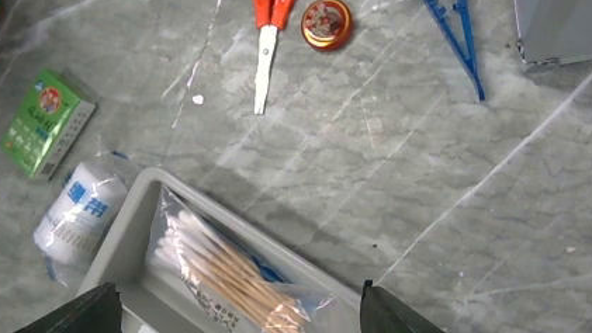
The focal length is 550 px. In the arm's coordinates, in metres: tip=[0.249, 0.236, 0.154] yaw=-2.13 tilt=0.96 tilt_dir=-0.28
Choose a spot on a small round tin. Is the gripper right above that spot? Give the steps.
Small round tin: at (328, 17)
Where the gripper would land: (335, 276)
Offset right in the picture ≈ -0.009 m
Offset up in the picture ≈ 0.128 m
Picture right, in the arm's axes = (cos(yaw), sin(yaw)) = (cos(-2.13), sin(-2.13)) = (-0.531, -0.848)
Picture up, in the arm's axes = (-sin(yaw), cos(yaw)) = (0.848, -0.531)
Move = offset right × picture right + offset up × picture up = -0.009 × (-0.531, -0.848) + 0.128 × (0.848, -0.531) = (0.113, -0.060) m
Target = tip + move = (0.249, 0.236) + (0.113, -0.060) = (0.362, 0.176) m
Distance to move = √(0.113² + (-0.060)²) = 0.128 m
Lined up (within 0.02 m)? 0.128 ≥ 0.02, so no
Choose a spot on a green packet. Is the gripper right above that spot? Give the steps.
Green packet: at (54, 113)
Where the gripper would land: (335, 276)
Offset right in the picture ≈ -0.169 m
Offset up in the picture ≈ 0.091 m
Picture right, in the arm's axes = (cos(yaw), sin(yaw)) = (cos(-2.13), sin(-2.13)) = (-0.531, -0.848)
Picture up, in the arm's axes = (-sin(yaw), cos(yaw)) = (0.848, -0.531)
Move = offset right × picture right + offset up × picture up = -0.169 × (-0.531, -0.848) + 0.091 × (0.848, -0.531) = (0.167, 0.095) m
Target = tip + move = (0.249, 0.236) + (0.167, 0.095) = (0.416, 0.331) m
Distance to move = √(0.167² + 0.095²) = 0.192 m
Lined up (within 0.02 m)? 0.192 ≥ 0.02, so no
